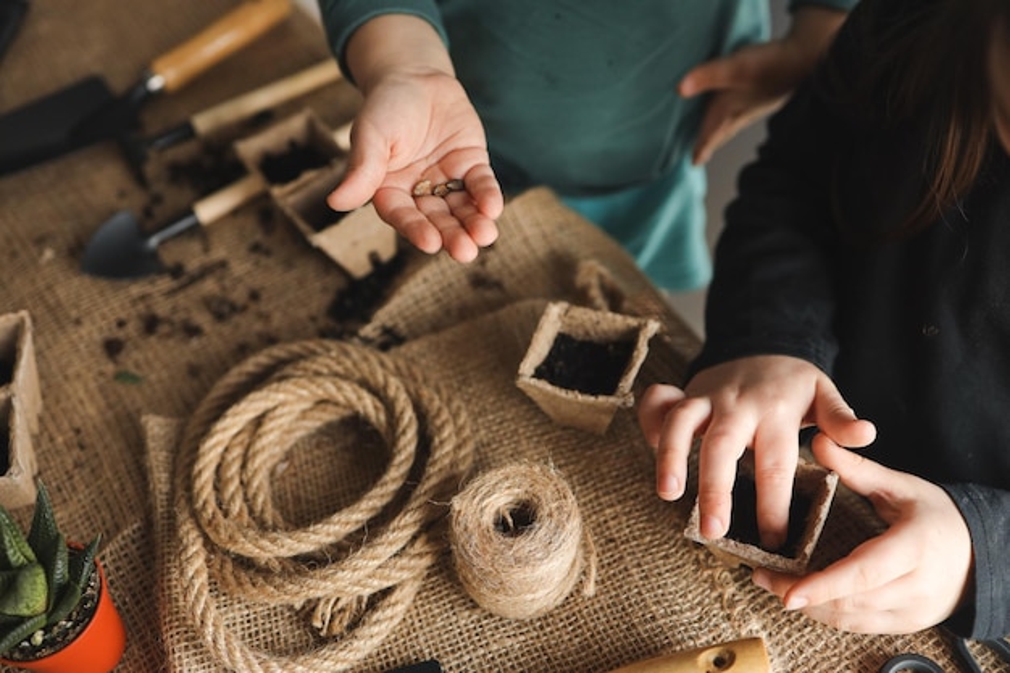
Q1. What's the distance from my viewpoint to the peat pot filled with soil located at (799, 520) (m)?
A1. roughly 0.733 m

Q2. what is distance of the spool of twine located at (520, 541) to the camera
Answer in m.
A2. roughly 0.700 m

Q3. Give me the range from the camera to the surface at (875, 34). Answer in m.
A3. roughly 0.773 m

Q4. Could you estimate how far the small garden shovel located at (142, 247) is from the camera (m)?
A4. roughly 0.929 m

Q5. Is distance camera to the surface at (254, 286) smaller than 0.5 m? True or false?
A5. false

